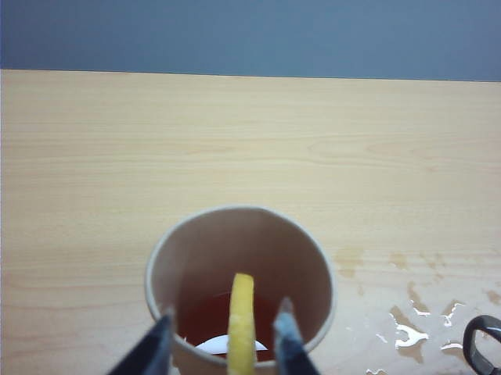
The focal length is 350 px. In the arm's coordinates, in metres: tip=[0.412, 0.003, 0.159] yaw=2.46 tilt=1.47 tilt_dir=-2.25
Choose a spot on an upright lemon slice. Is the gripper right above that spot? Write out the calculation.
Upright lemon slice: at (241, 323)
Where the gripper would land: (222, 330)
Error right in the picture ~ 0.005 m
Error up in the picture ~ 0.000 m
Picture right, in the arm's axes = (cos(yaw), sin(yaw)) = (cos(2.46), sin(2.46)) = (-0.777, 0.630)
Picture up, in the arm's axes = (-sin(yaw), cos(yaw)) = (-0.630, -0.777)
Move = error right * picture right + error up * picture up = 0.005 * (-0.777, 0.630) + 0.000 * (-0.630, -0.777) = (-0.004, 0.003) m
Target = tip + move = (0.412, 0.003) + (-0.004, 0.003) = (0.408, 0.006) m
Length of the move = sqrt((-0.004)**2 + 0.003**2) = 0.005 m
Lined up (within 0.02 m)? 0.005 < 0.02, so yes
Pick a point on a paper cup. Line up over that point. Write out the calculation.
Paper cup: at (239, 235)
Where the gripper would land: (222, 330)
Error right in the picture ~ 0.000 m
Error up in the picture ~ 0.073 m
Picture right, in the arm's axes = (cos(yaw), sin(yaw)) = (cos(2.46), sin(2.46)) = (-0.777, 0.630)
Picture up, in the arm's axes = (-sin(yaw), cos(yaw)) = (-0.630, -0.777)
Move = error right * picture right + error up * picture up = 0.000 * (-0.777, 0.630) + 0.073 * (-0.630, -0.777) = (-0.046, -0.057) m
Target = tip + move = (0.412, 0.003) + (-0.046, -0.057) = (0.366, -0.054) m
Length of the move = sqrt((-0.046)**2 + (-0.057)**2) = 0.073 m
Lined up before the move (within 0.02 m)? 0.073 >= 0.02, so no
